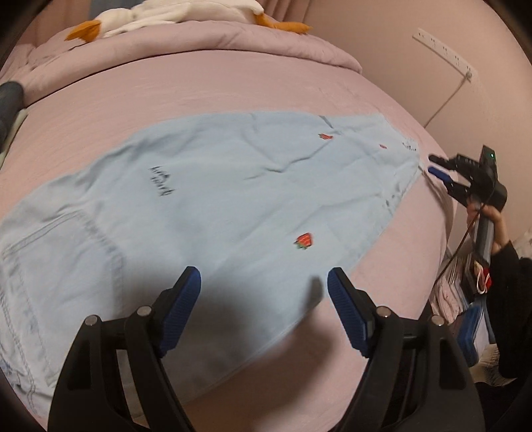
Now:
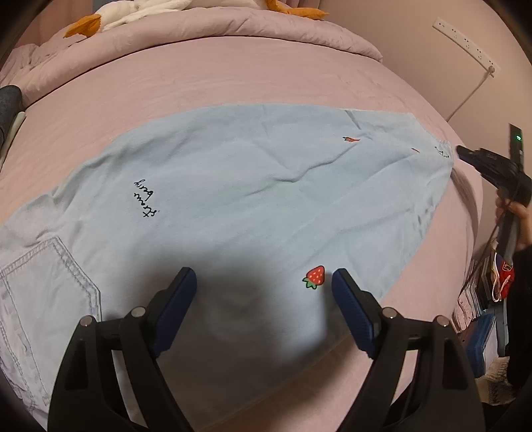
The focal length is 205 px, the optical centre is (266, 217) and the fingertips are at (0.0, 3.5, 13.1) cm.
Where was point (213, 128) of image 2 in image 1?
[214, 129]
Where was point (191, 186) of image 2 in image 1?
[199, 172]
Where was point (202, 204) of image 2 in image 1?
[209, 186]
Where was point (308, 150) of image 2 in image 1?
[291, 147]
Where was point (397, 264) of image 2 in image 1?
[371, 233]
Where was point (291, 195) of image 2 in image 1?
[279, 181]
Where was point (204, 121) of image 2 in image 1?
[207, 124]
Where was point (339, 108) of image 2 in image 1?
[318, 115]
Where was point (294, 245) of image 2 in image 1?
[285, 216]
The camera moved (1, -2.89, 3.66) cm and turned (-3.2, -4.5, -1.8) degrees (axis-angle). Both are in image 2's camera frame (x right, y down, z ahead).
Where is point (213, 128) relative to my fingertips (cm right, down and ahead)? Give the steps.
Same point in image 1: (214, 129)
Lens distortion: small
Corrected for the turn = (214, 129) rotated by (3.2, 4.5, 1.8) degrees = (233, 115)
Shift in x = 233 − 213 = 20 px
Pixels from centre = 233 − 266 = -33 px
Depth = (focal length × move right − pixels from centre × move ahead) / shift = (205 × 1 − (-33) × 3.66) / 20 = (205 − (-120.78)) / 20 = 325.78 / 20 = 16.3 cm
Right of the camera ≈ -4.7 cm
Down from the camera ≈ -7.8 cm
Offset = (right, down, depth) − fingertips = (-4.7, -7.8, 16.3) − (0.0, 3.5, 13.1) = (-4.7, -11.3, 3.2) cm
Would closing now pinch that exact spot? no
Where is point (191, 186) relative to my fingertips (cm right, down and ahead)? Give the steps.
Same point in image 1: (199, 172)
Lens distortion: small
Corrected for the turn = (199, 172) rotated by (3.2, 4.5, 1.8) degrees = (217, 159)
Shift in y = 159 − 186 = -27 px
Pixels from centre = 159 − 217 = -58 px
Depth = (focal length × move down − pixels from centre × move ahead) / shift = (205 × (-2.89) − (-58) × 3.66) / (-27) = (-592.45 − (-212.28)) / (-27) = -380.17 / (-27) = 14.1 cm
Right of the camera ≈ -5.5 cm
Down from the camera ≈ -2.2 cm
Offset = (right, down, depth) − fingertips = (-5.5, -2.2, 14.1) − (0.0, 3.5, 13.1) = (-5.5, -5.7, 1.0) cm
Would closing now pinch that exact spot? no
